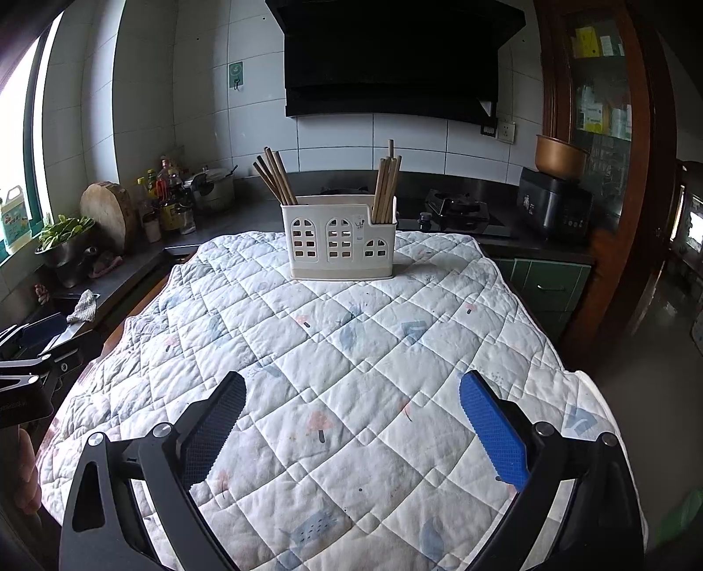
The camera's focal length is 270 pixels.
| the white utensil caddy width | 189 millimeters |
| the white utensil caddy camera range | 454 millimeters |
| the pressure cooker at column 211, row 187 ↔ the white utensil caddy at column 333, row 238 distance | 800 millimeters |
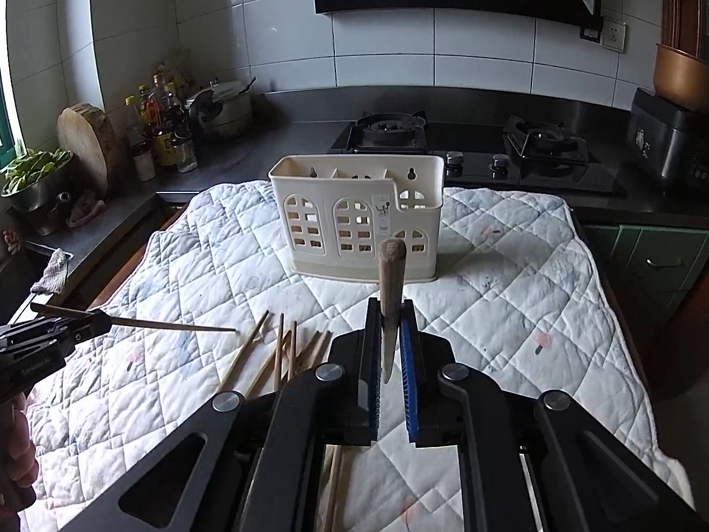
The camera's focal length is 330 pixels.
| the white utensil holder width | 187 millimeters |
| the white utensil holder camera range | 358 millimeters |
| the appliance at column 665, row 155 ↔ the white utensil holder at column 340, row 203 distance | 815 millimeters |
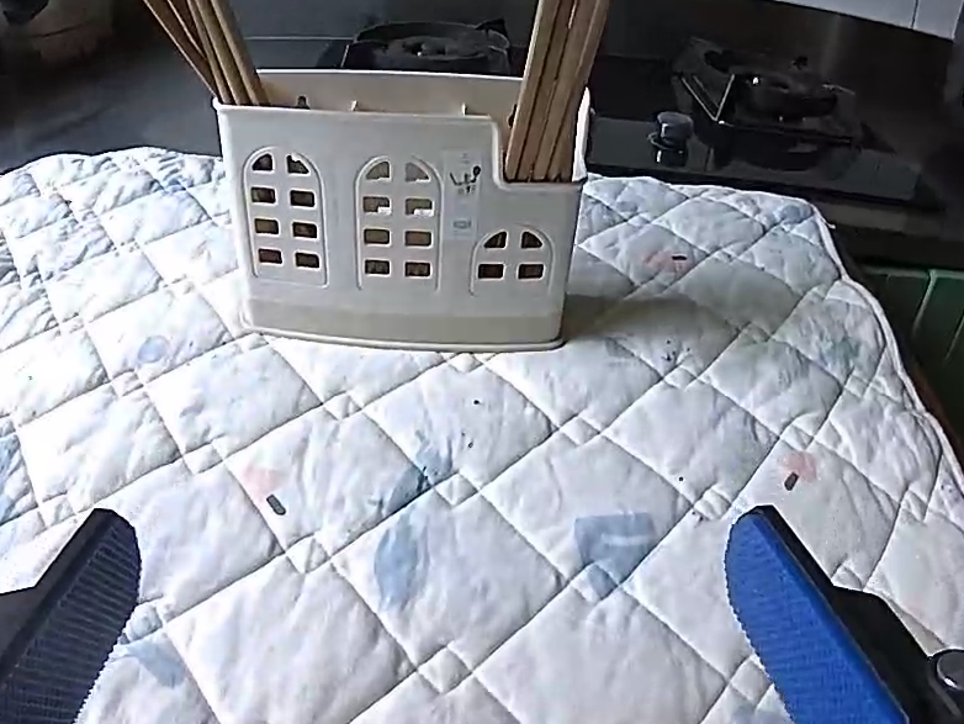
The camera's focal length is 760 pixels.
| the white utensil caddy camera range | 399 millimeters |
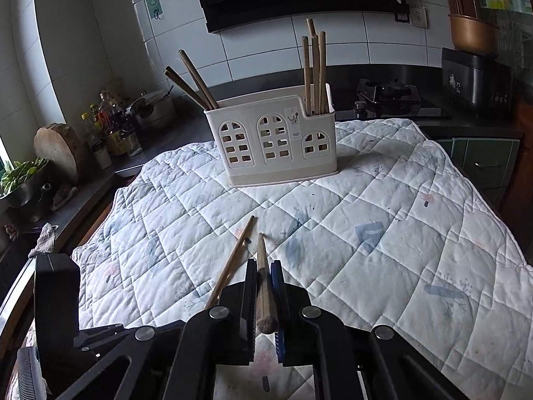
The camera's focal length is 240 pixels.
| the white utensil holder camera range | 352 millimeters |
